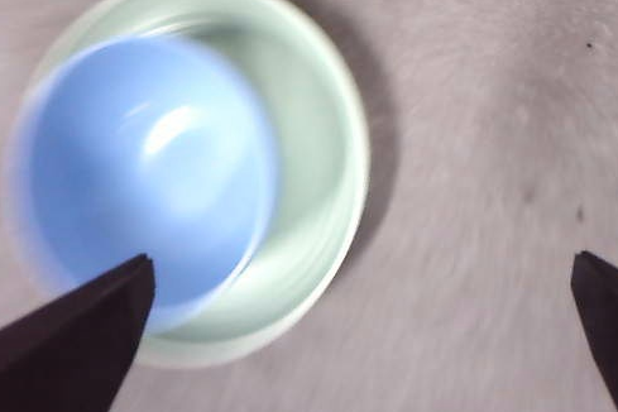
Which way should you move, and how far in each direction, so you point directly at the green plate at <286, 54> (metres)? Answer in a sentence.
Move 0.040 meters left and 0.004 meters up to align with the green plate at <286, 54>.

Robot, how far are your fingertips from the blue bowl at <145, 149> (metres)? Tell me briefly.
Roughly 0.224 meters.

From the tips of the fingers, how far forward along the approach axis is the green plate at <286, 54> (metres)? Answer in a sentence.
That'd be 0.187 meters.

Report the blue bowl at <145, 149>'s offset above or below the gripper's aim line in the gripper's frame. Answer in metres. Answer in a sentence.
The TCP, moving up or down in the tool frame to center on the blue bowl at <145, 149>, needs to go 0.048 meters down.

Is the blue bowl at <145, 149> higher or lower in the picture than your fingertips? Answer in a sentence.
The blue bowl at <145, 149> is higher in the picture.

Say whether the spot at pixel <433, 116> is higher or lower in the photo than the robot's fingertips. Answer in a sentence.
The spot at pixel <433, 116> is higher in the photo.

